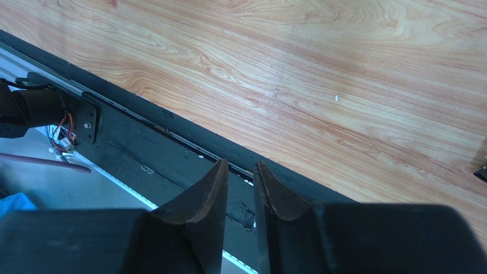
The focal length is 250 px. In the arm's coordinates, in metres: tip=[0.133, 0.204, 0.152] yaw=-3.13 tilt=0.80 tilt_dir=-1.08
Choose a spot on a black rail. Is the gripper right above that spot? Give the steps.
Black rail: at (148, 142)
Spot straight below the gripper: (295, 129)
Error right in the picture ≈ -0.222 m
Error up in the picture ≈ -0.034 m
Picture right, in the arm's axes = (cos(yaw), sin(yaw)) = (cos(-3.13), sin(-3.13)) = (-1.000, -0.012)
Picture up, in the arm's axes = (-sin(yaw), cos(yaw)) = (0.012, -1.000)
Move = error right · picture right + error up · picture up = -0.222 · (-1.000, -0.012) + (-0.034) · (0.012, -1.000) = (0.222, 0.037) m
New position = tip + move = (0.133, 0.204) + (0.222, 0.037) = (0.355, 0.241) m
Length of the move = √(0.222² + 0.037²) = 0.225 m
Lined up (within 0.02 m)? 0.225 ≥ 0.02, so no
